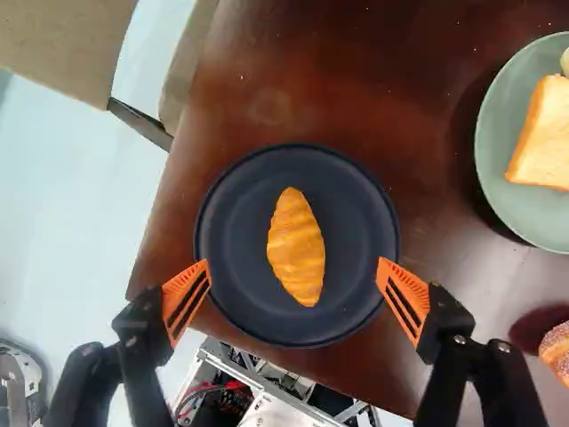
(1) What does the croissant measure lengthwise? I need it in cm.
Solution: around 13.0 cm
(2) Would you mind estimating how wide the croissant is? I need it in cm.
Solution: around 6.6 cm
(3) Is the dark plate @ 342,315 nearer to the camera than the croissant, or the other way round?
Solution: the croissant
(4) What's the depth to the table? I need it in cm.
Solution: around 25.9 cm
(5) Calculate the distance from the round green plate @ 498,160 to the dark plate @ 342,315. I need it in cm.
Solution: around 25.9 cm
